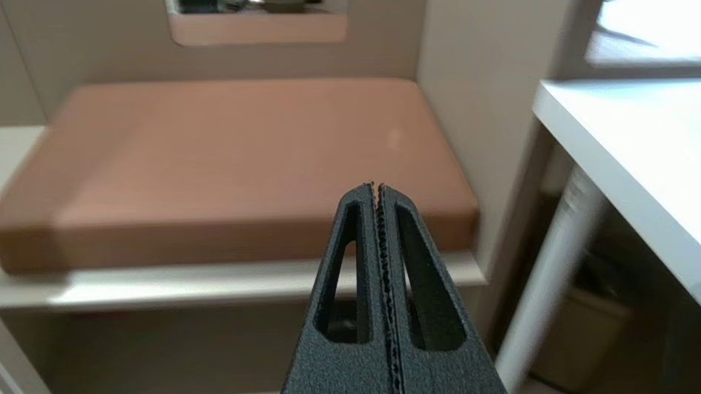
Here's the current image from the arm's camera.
Q: Actual length of the brown cushion, please.
A: ~0.664 metres
Q: I want to know how far the brown cushion is from the camera.
A: ~0.718 metres
